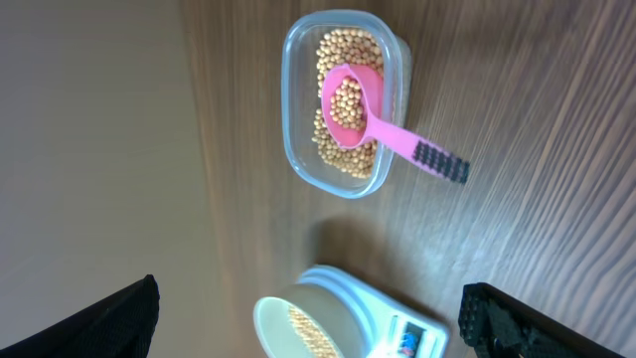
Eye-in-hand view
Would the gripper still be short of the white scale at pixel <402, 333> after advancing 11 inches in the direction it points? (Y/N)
N
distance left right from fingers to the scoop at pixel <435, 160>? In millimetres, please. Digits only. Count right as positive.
+81
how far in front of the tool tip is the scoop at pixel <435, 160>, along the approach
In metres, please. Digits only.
0.131
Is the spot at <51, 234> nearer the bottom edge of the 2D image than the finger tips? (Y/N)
N
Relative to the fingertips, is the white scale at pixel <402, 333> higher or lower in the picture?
lower
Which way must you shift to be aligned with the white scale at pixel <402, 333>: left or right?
right
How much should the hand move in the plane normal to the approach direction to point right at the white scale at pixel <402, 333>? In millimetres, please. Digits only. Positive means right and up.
+109, -271
